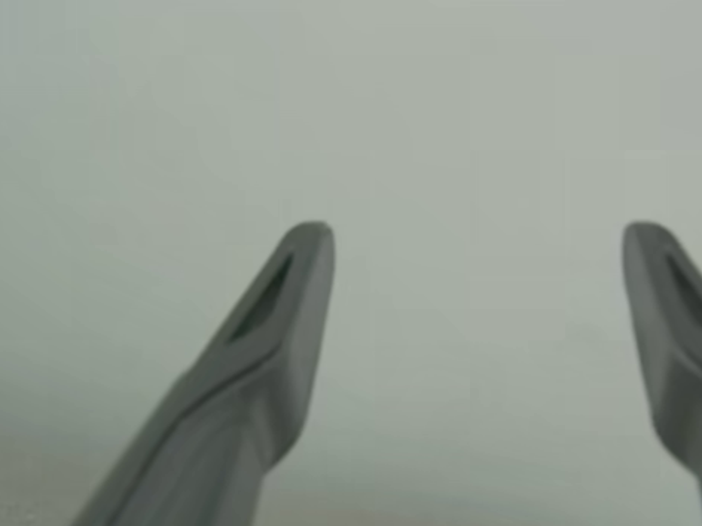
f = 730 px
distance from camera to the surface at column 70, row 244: 56.9 centimeters
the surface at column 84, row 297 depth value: 58.2 centimeters
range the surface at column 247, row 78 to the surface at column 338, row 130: 7.0 centimeters
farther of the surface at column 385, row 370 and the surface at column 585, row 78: the surface at column 385, row 370
